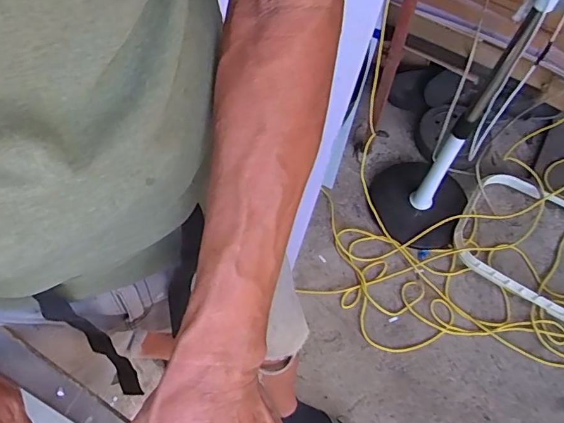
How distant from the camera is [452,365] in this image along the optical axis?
116.7 cm

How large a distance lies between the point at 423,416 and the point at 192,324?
3.250ft

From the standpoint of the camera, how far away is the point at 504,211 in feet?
4.486

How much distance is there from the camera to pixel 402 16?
99.1cm

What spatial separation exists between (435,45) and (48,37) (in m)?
1.120

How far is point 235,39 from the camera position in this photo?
11.29 inches

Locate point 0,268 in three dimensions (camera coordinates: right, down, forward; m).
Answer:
(-0.159, 0.032, 0.263)

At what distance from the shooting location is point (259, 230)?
0.282 metres

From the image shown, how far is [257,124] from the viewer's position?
0.905ft

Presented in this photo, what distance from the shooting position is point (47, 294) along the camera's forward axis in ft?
1.145

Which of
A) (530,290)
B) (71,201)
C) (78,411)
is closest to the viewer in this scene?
(71,201)

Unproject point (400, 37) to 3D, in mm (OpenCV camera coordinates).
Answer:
(258, -382, 1042)

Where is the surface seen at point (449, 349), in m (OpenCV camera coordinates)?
(0.415, 0.343, 1.184)

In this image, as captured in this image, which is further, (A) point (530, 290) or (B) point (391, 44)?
(A) point (530, 290)

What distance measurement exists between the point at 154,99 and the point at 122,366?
0.383 meters

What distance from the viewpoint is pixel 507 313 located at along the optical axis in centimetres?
123.3

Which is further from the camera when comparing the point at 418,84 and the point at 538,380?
the point at 418,84

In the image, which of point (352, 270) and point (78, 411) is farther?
point (352, 270)

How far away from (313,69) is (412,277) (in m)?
1.066

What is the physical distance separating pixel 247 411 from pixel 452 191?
1.206 meters

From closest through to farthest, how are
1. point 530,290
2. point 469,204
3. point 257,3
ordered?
point 257,3 → point 530,290 → point 469,204

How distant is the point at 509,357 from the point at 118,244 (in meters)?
1.152

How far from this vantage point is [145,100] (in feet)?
0.763
